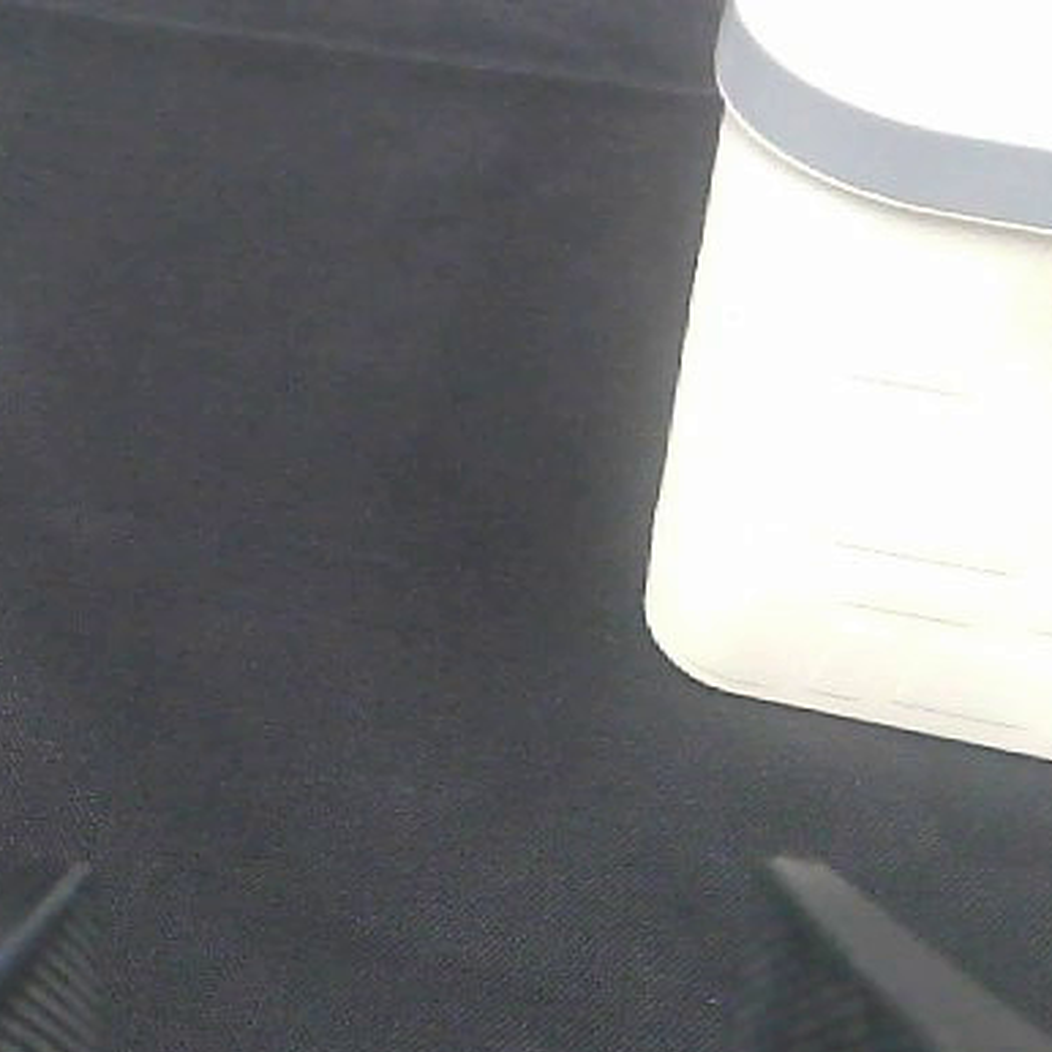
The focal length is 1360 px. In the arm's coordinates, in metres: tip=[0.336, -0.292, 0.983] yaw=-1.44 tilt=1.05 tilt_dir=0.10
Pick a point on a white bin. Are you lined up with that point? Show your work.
White bin: pixel (963, 464)
Spot straight below the gripper: below the image
Gap right in the image ~ 0.145 m
Gap up in the image ~ 0.187 m
Image right, in the arm's axes = (cos(yaw), sin(yaw)) = (cos(-1.44), sin(-1.44)) = (0.130, -0.991)
Image up, in the arm's axes = (-sin(yaw), cos(yaw)) = (0.991, 0.130)
Move = gap right * image right + gap up * image up = 0.145 * (0.130, -0.991) + 0.187 * (0.991, 0.130) = (0.204, -0.119) m
Target = tip + move = (0.336, -0.292) + (0.204, -0.119) = (0.540, -0.411) m
Distance to move = sqrt(0.204**2 + (-0.119)**2) = 0.236 m
Lined up (within 0.02 m)? 0.236 >= 0.02, so no
